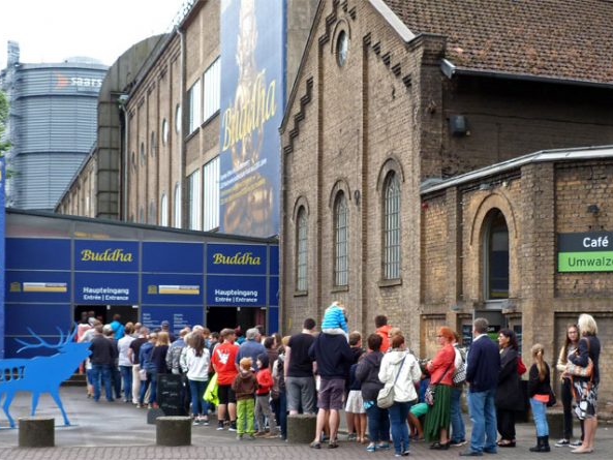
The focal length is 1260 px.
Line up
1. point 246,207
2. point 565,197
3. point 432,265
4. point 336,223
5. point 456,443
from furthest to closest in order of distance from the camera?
point 246,207 > point 336,223 > point 432,265 > point 565,197 > point 456,443

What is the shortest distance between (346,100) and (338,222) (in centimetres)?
324

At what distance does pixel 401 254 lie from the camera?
90.3 ft

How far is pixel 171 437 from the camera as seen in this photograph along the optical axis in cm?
1783

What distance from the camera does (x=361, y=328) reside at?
98.4ft

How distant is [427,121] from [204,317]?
15.2 meters

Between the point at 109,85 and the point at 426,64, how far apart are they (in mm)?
49319

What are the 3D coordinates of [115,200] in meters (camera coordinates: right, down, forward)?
(-11.15, -1.75, 73.72)

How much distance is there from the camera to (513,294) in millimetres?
22357

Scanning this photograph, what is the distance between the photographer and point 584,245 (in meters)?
21.0

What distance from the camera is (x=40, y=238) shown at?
124 ft

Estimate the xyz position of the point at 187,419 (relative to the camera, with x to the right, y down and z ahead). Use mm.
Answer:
(-1691, 2692, 17946)

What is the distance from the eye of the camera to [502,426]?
17601 mm

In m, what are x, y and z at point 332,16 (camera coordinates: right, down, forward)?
(0.67, -5.55, 32.59)

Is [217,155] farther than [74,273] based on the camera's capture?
Yes

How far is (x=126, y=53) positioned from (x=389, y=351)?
57.6 meters

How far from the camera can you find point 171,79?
193 feet

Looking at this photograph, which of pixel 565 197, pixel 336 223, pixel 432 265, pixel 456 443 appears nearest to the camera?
pixel 456 443

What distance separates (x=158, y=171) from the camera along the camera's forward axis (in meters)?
61.4

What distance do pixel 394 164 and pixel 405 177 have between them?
101 cm

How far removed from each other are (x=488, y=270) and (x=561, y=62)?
19.3 feet

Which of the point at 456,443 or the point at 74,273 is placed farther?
the point at 74,273

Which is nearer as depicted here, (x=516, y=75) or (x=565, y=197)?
(x=565, y=197)
